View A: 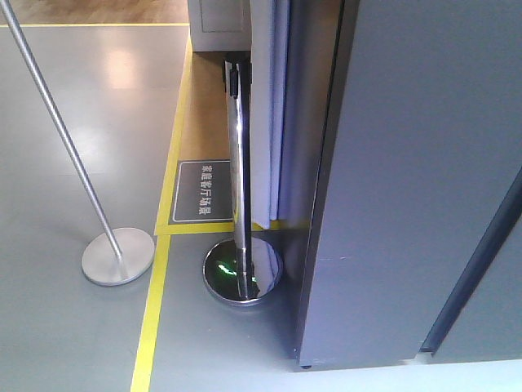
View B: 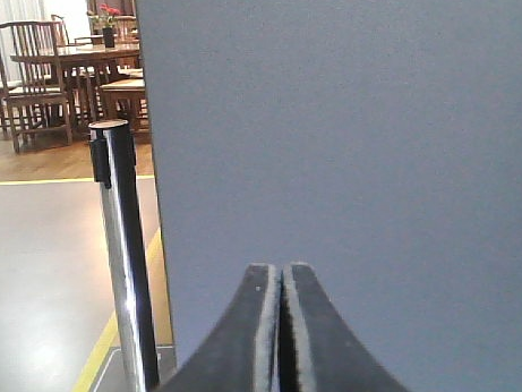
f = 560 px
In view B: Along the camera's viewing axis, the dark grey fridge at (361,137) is 0.524 meters out.
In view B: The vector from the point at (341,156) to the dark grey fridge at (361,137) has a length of 0.026 meters.
